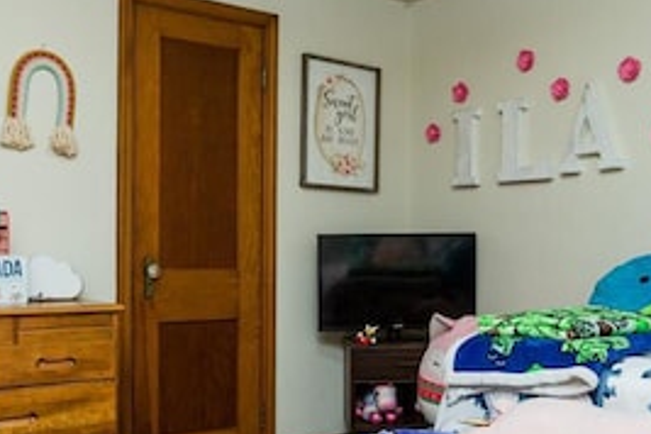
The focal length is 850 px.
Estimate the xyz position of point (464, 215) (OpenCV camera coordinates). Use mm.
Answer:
(688, 0, 4191)

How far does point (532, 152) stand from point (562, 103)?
254mm

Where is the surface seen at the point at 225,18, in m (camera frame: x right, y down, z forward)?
(-0.46, -0.90, 3.92)

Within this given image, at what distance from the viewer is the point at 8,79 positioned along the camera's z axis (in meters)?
3.30

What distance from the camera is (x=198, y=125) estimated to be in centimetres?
382

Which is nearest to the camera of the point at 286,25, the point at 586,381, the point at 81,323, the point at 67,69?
the point at 586,381

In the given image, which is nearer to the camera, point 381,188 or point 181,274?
point 181,274

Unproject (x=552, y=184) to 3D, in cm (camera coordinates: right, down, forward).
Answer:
(101, -14, 377)

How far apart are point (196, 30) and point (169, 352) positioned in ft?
4.72

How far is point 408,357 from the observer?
3709 mm

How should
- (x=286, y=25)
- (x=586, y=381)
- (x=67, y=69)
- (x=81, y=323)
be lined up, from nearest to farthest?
(x=586, y=381)
(x=81, y=323)
(x=67, y=69)
(x=286, y=25)

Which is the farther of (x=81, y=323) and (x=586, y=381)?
(x=81, y=323)

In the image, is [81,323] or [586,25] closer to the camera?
[81,323]

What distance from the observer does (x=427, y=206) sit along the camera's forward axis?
4417mm

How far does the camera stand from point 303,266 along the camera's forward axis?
412cm

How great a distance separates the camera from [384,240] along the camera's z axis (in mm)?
3961

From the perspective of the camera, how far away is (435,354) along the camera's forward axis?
3.30 metres

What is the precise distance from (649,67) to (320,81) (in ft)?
5.09

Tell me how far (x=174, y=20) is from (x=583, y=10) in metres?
1.77

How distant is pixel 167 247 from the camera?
3.71 metres

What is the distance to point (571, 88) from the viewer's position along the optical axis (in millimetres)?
3689

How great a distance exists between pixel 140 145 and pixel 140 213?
0.96 feet

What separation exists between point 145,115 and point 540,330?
1.96m
